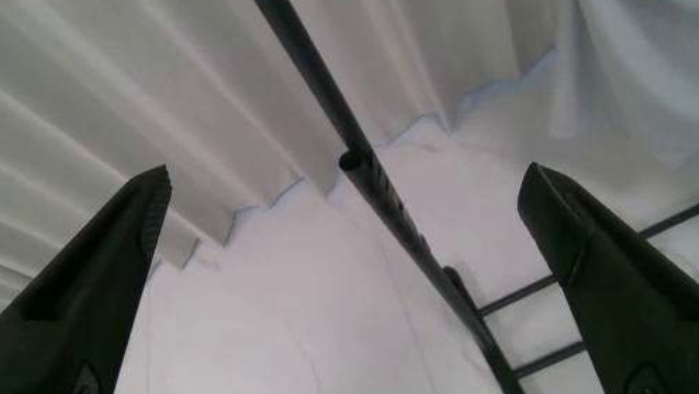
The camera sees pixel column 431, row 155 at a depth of 52.9 in.
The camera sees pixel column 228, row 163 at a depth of 51.3 in.
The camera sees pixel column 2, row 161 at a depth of 39.5 in.
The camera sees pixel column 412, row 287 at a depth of 45.8 in.
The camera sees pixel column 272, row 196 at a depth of 57.9 in.
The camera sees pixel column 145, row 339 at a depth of 55.6 in.
